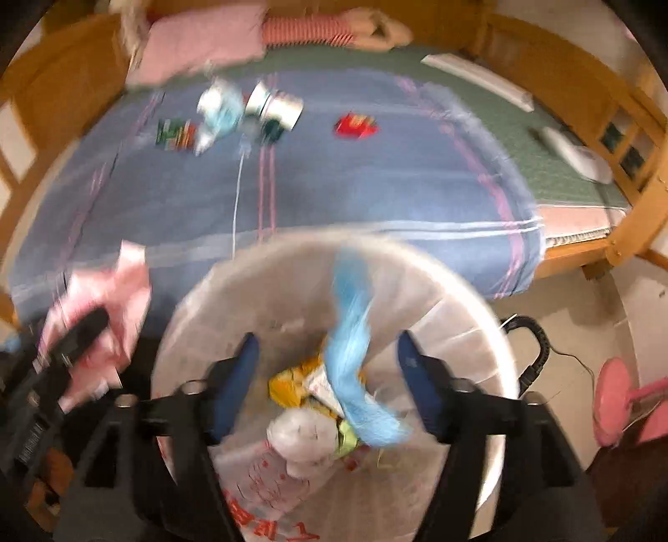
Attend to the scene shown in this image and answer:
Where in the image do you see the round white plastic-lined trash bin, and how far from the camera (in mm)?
[479, 317], 149 mm

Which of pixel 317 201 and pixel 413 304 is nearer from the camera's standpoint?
pixel 413 304

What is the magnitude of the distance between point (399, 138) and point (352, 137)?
8.0 cm

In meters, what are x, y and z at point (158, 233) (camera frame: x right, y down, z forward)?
(-0.212, -0.045, 0.261)

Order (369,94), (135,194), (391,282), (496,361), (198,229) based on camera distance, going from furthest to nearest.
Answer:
1. (369,94)
2. (135,194)
3. (198,229)
4. (391,282)
5. (496,361)

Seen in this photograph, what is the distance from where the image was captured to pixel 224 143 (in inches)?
13.82

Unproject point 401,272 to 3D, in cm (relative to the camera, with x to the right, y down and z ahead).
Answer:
(4.9, 0.1, 17.5)

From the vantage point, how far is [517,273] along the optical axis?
0.303m

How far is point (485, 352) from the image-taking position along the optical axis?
0.144 metres

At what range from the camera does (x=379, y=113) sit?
0.416 meters

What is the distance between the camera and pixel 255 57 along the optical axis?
63.9 centimetres

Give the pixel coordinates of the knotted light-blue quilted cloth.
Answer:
(355,367)

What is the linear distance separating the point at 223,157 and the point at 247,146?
0.136 feet

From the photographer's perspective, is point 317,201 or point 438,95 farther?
point 438,95

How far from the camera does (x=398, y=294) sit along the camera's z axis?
0.187 meters

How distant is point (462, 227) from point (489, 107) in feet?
1.921

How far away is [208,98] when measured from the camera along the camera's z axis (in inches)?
11.92

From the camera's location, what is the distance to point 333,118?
1.290ft

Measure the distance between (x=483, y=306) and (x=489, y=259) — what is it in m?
0.167
